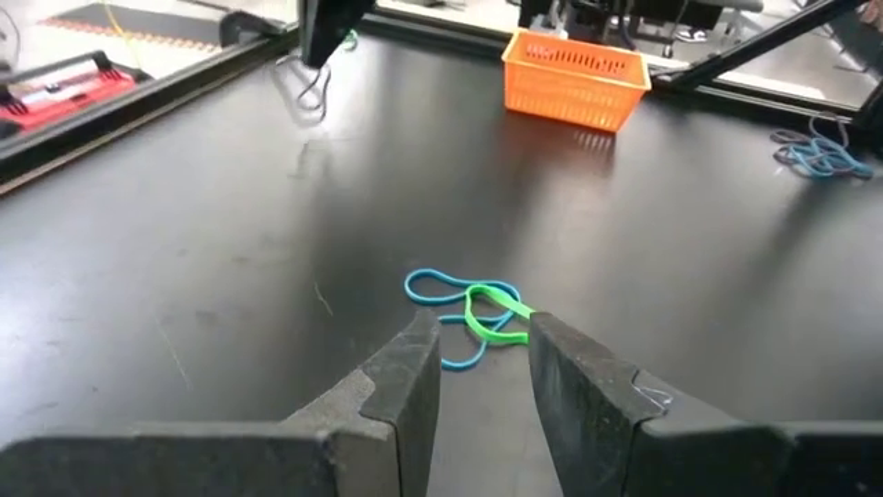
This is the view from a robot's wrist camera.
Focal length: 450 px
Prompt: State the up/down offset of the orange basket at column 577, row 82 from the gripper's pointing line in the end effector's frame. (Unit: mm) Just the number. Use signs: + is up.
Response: 64

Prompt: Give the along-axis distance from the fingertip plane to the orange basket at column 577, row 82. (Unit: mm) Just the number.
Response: 380

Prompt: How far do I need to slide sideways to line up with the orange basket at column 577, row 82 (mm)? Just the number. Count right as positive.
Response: 120

